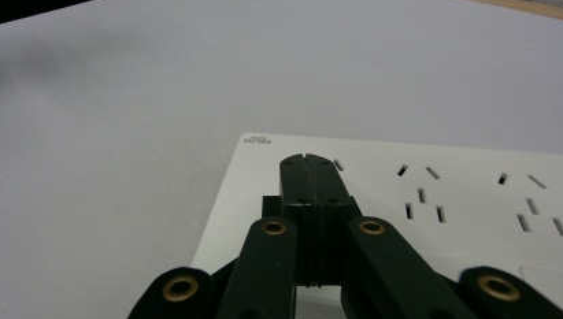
[request] Tell which is farther away: the spot at x=148, y=91 or the spot at x=381, y=166. Tell me briefly.
[reply] The spot at x=148, y=91, I'd say.
[request] Please tell me whether the spot at x=51, y=107 or the spot at x=273, y=45 is farther from the camera. Tell me briefly.
[reply] The spot at x=273, y=45, by depth.
[request] which is nearer, the spot at x=100, y=238 or the spot at x=528, y=73
Tell me briefly.
[reply] The spot at x=100, y=238, I think.
[request] Estimate how far from the lens the spot at x=478, y=85 is. [mm] A rough figure will do. Tell me briefly.
[reply] Estimated at 224 mm.
[request] Between the spot at x=51, y=107 and the spot at x=528, y=73, how far is it? [mm] A rough figure will do. Tell me briefly.
[reply] About 379 mm, straight-line.
